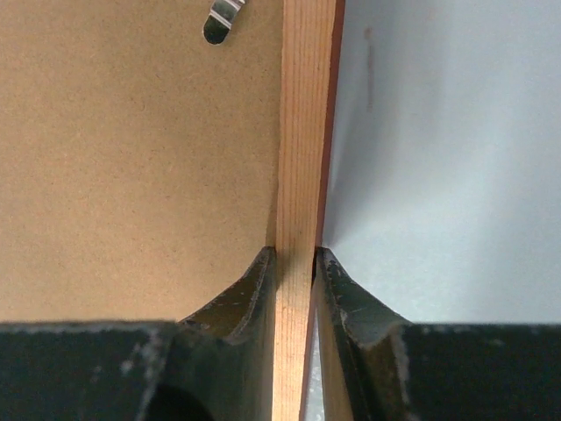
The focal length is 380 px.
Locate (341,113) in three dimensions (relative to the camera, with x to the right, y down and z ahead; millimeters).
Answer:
(21, -33, 127)

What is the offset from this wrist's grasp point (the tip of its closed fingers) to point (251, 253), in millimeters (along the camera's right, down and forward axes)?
(-19, 1, 16)

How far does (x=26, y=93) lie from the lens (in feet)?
0.531

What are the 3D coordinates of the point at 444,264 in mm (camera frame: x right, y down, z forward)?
(63, 21, 140)

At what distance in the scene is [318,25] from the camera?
0.108 m

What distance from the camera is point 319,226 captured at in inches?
5.51

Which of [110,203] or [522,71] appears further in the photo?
[110,203]

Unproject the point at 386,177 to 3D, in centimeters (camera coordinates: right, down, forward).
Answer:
(3.8, -1.2, 13.2)

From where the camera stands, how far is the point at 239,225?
16.1 cm

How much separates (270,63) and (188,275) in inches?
4.15

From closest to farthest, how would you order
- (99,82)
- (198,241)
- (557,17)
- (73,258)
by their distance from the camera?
1. (557,17)
2. (99,82)
3. (198,241)
4. (73,258)

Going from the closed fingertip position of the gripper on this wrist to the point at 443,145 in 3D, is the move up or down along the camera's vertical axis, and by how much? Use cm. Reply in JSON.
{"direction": "up", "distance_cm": 3.9}

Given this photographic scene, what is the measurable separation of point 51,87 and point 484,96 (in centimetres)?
16.3

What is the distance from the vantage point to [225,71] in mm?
134

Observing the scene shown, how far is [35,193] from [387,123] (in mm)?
166

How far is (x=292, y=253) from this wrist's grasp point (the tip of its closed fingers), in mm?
7

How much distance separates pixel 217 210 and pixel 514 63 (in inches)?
4.63

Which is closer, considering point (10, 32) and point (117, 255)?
point (10, 32)

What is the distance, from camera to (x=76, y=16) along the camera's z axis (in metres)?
0.139

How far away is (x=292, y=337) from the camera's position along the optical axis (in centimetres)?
15.9

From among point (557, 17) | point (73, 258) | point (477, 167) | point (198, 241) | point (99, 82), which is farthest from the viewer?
point (73, 258)

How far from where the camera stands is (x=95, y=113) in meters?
0.157

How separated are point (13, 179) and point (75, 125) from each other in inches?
2.01

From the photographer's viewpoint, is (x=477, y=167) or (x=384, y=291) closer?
(x=477, y=167)

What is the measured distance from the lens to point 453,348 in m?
0.033

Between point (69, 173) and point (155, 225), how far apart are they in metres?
0.045

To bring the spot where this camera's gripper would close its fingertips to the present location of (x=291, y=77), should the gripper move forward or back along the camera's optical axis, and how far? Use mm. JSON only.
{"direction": "back", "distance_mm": 32}
